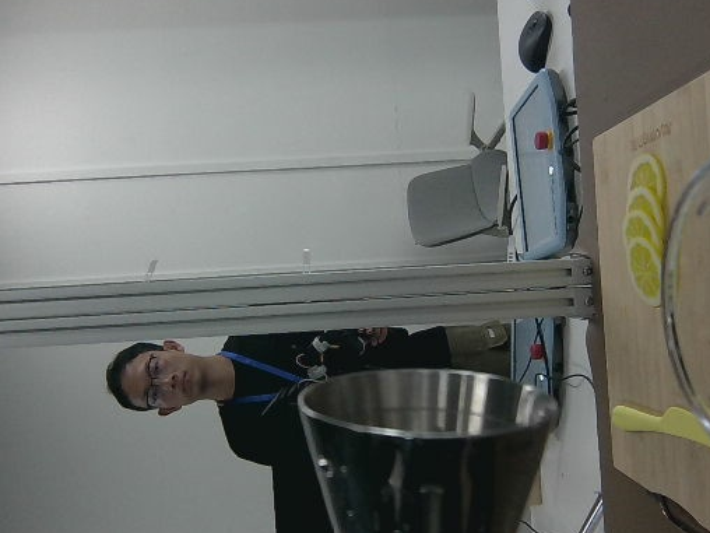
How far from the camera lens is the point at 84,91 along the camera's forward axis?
8.712ft

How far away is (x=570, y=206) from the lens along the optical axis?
1012mm

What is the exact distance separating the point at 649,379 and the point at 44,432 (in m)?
2.549

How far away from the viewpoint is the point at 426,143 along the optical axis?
8.711ft

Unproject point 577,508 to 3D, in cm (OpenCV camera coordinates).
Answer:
(38.1, 41.4, 109.1)

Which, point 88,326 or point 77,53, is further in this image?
point 77,53

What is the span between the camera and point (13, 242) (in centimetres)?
260.7

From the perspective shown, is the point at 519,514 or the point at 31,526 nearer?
the point at 519,514

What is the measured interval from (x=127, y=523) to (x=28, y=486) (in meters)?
0.415

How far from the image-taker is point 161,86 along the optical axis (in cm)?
266.1

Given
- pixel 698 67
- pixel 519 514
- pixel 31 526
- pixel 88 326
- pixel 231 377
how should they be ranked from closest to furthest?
pixel 519 514 → pixel 698 67 → pixel 88 326 → pixel 231 377 → pixel 31 526

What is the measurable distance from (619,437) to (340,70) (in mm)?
2294

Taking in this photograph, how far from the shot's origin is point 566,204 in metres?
1.007

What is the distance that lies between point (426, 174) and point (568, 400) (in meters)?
1.421

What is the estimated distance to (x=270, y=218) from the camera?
8.618ft

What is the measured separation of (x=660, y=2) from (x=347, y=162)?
2.135m

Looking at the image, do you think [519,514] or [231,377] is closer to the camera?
[519,514]

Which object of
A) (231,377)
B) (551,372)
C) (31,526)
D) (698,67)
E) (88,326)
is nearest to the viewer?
(698,67)

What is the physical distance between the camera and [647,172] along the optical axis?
0.524 metres

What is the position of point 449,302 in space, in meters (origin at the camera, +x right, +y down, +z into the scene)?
(0.101, 0.039, 0.693)

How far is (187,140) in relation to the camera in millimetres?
2645

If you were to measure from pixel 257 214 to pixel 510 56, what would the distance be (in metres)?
1.481

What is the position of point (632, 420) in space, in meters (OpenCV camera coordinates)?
(0.249, 0.138, 0.575)
